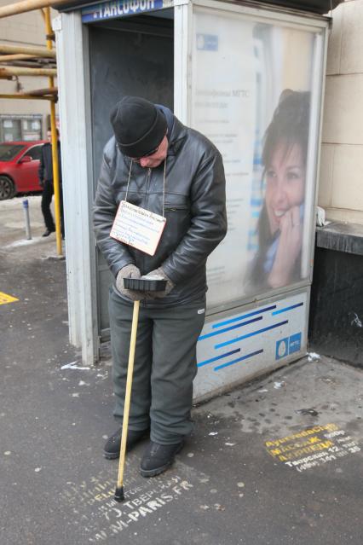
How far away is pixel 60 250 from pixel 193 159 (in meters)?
5.39

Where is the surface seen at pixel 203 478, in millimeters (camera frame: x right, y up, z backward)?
(122, -1156, -3107)

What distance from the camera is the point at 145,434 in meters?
3.48

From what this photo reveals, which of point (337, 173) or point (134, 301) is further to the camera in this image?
point (337, 173)

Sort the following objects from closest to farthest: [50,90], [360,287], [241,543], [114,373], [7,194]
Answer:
[241,543]
[114,373]
[360,287]
[50,90]
[7,194]

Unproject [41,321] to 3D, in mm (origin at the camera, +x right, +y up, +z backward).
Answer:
(-1399, -485, -5531)

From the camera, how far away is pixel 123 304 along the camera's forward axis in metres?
3.11

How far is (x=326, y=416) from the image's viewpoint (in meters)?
3.77

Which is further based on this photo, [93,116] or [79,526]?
[93,116]

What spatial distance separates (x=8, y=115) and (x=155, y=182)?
18.0 metres

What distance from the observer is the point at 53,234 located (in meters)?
9.52

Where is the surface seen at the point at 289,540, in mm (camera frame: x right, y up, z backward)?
(516, -1280, -2650)

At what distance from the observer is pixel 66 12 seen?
4.04 meters

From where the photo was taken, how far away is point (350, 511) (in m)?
2.84

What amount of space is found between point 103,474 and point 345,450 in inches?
57.4

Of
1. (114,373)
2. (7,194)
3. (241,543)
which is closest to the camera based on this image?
(241,543)

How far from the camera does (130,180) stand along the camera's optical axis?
9.67ft

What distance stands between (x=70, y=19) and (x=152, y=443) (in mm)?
3004

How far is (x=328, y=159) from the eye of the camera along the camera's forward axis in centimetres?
450

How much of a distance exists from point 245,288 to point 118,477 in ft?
5.41

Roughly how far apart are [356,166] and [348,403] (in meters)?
1.81

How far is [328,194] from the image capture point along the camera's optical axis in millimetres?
4562
